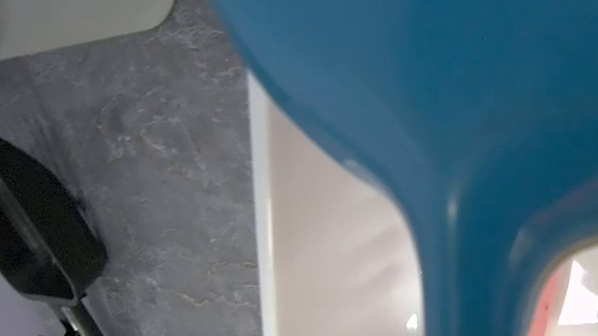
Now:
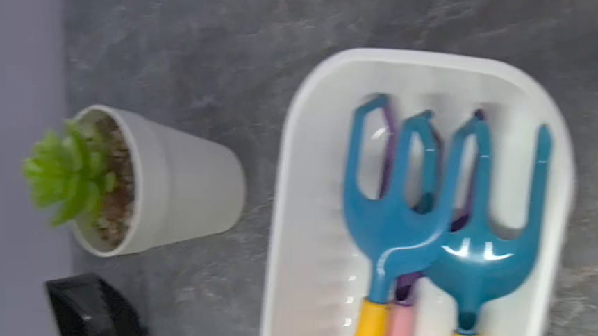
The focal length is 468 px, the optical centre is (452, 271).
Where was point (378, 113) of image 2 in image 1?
out of view
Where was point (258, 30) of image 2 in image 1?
out of view
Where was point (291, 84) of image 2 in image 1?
out of view
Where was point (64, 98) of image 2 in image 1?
out of view
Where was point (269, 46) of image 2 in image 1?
out of view
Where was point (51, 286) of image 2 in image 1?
out of view
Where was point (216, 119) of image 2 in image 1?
out of view
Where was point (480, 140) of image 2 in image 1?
out of view
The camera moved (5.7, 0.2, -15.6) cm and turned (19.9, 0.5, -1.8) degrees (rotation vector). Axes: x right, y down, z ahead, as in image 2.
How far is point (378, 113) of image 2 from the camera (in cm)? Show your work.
Match in image 1: out of view, so can't triangulate
Estimated depth ≈ 26.0 cm
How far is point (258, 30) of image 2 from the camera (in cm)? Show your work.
Match in image 1: out of view, so can't triangulate
Estimated depth ≈ 34.3 cm
